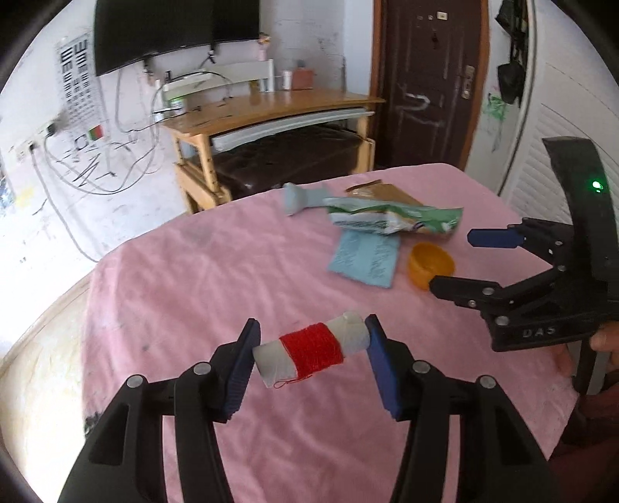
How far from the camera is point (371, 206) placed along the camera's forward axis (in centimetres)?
19.8

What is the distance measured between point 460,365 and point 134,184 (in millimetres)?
1498

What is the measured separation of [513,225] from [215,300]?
0.885 feet

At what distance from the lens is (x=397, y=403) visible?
0.207ft

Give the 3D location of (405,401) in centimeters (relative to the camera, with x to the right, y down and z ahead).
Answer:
(3.0, 4.4, 6.3)

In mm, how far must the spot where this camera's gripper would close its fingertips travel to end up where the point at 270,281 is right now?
66

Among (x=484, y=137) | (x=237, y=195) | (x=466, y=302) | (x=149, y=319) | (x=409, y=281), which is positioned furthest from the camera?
(x=484, y=137)

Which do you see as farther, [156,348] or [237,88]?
[237,88]

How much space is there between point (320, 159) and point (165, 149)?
2.815 ft

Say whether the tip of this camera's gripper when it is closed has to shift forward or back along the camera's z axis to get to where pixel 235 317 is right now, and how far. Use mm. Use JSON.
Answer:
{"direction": "forward", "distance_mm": 30}

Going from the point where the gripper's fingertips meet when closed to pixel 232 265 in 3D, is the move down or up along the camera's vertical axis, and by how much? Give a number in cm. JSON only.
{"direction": "up", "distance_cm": 3.3}

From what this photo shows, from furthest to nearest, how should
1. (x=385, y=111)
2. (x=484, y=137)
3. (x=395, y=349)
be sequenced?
(x=385, y=111) > (x=484, y=137) > (x=395, y=349)

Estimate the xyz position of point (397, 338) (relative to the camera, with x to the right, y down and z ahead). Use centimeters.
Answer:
(5.9, 5.1, 15.0)

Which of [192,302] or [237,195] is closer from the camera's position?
[192,302]

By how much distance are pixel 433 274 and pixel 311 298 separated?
0.094 meters

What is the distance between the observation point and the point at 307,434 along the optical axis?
0.107 m

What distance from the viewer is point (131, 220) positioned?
1123mm

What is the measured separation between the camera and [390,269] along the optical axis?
0.185 metres

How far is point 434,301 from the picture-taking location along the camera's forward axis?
0.170m

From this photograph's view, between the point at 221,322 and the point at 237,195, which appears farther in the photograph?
the point at 237,195

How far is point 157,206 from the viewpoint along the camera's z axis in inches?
47.63

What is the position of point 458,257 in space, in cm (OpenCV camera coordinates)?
(14.7, -0.6, 20.5)

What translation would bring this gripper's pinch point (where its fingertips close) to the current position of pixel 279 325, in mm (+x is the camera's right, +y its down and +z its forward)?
(-22, 8, 28)

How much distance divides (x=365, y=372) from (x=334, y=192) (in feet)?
0.680

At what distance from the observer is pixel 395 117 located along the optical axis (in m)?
1.559

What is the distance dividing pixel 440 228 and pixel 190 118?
3.299 ft

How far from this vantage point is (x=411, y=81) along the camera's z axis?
126.9 centimetres
